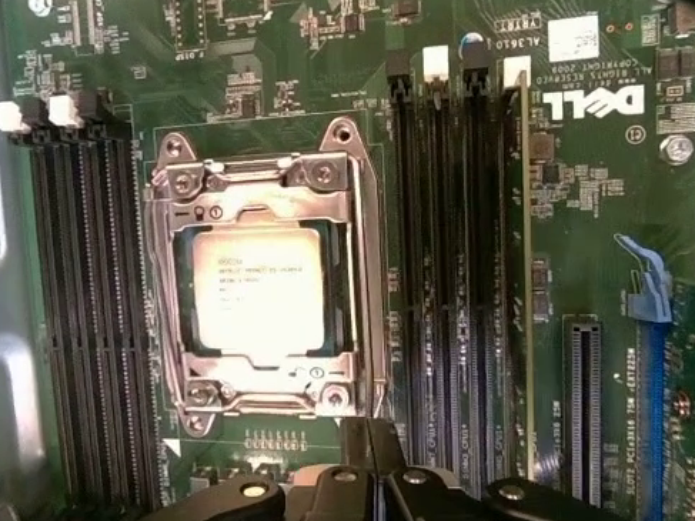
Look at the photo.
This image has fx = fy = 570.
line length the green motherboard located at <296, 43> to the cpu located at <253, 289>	7.7 cm
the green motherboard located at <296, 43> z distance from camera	17.2 cm
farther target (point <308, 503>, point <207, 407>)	point <207, 407>
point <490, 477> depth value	17.7 cm
